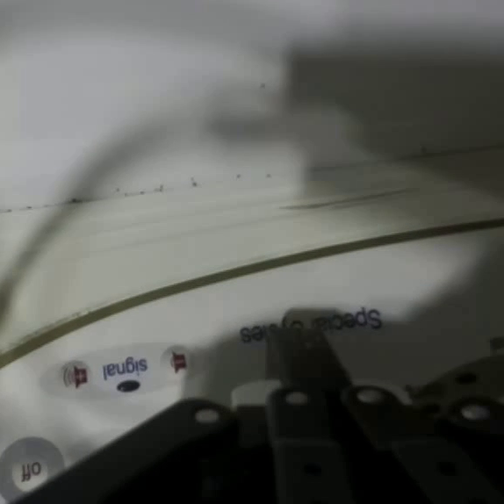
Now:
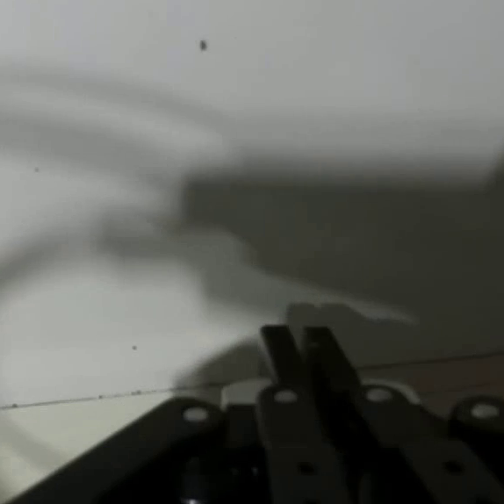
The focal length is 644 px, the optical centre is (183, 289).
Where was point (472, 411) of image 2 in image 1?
on the gripper
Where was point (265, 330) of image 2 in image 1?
on the gripper
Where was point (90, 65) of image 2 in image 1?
out of view
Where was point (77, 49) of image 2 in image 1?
out of view
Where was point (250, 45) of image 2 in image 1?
out of view
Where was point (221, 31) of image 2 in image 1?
out of view
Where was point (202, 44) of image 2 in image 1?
out of view
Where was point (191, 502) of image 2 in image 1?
on the gripper
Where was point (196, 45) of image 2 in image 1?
out of view
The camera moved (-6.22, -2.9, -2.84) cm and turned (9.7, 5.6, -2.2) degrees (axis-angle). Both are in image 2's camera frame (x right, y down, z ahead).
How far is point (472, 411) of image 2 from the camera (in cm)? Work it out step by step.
In image 1: it moves with the camera, so can't triangulate
Estimated depth ≈ 12.1 cm
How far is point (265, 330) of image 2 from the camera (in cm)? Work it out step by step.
In image 1: it moves with the camera, so can't triangulate
Estimated depth ≈ 16.2 cm
